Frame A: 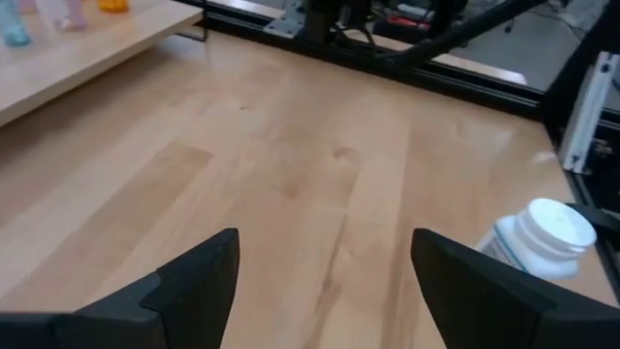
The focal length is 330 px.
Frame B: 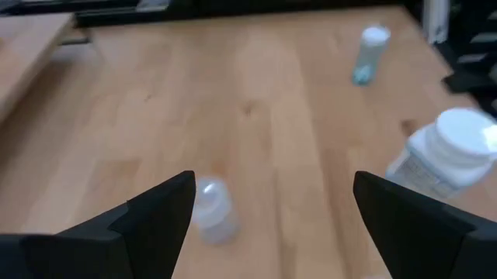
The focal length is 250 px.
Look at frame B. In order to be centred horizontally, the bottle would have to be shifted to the left.
